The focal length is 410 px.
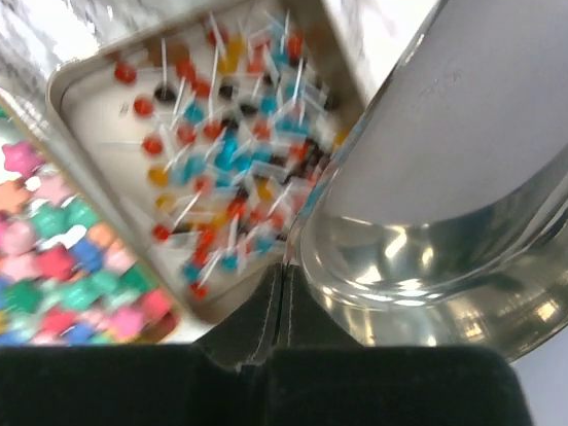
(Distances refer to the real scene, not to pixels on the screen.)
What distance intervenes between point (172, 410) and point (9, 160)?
11.04 inches

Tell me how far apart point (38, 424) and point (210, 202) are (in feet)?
0.910

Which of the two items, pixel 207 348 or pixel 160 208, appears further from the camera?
pixel 160 208

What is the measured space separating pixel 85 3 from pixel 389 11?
0.233 meters

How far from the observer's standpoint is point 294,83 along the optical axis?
315mm

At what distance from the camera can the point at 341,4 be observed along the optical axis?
12.86 inches

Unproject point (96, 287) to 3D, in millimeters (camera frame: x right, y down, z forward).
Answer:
(-125, 50, 273)

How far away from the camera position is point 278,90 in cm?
31.2

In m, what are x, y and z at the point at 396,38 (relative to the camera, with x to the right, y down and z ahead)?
(0.098, -0.151, 0.347)

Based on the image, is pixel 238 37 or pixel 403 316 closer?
pixel 403 316

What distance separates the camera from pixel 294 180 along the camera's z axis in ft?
1.067

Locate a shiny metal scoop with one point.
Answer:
(464, 178)

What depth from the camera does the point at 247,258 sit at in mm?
320

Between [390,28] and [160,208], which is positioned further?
[390,28]

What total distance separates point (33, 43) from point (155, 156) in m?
0.100

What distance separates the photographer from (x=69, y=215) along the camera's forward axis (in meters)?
0.269

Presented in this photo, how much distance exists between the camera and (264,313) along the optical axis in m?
0.098

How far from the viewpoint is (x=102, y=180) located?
0.286m
